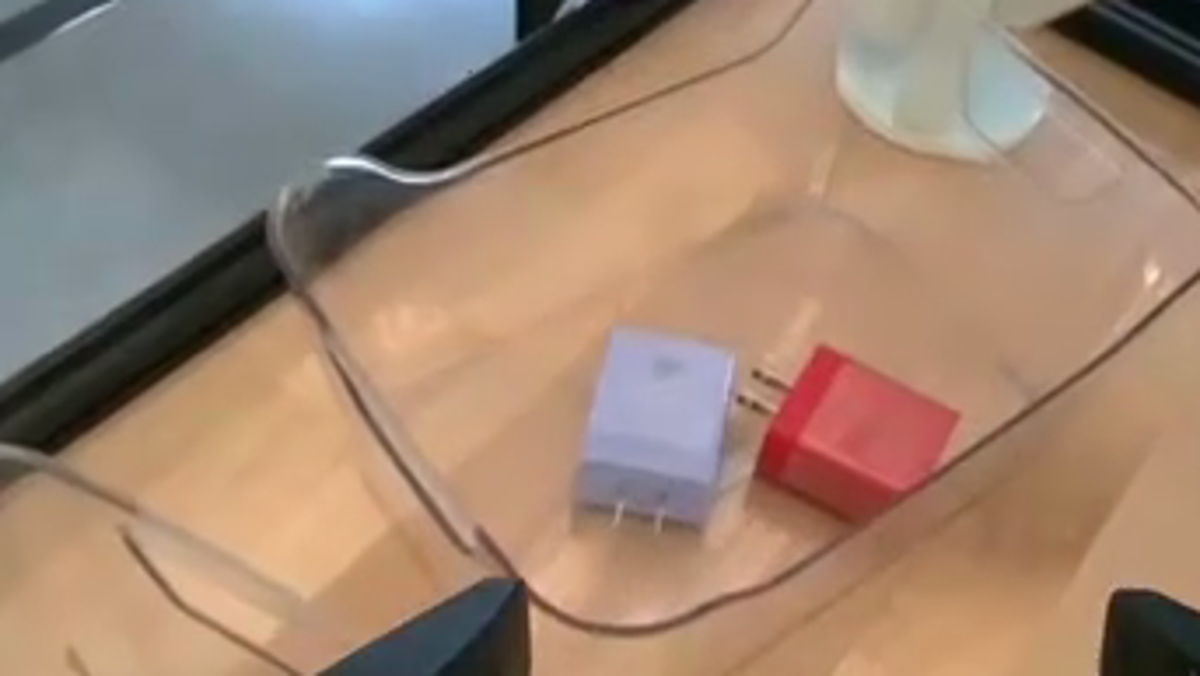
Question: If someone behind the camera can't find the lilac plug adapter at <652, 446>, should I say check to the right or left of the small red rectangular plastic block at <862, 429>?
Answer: left

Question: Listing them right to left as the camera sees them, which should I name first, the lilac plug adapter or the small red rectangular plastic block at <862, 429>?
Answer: the small red rectangular plastic block

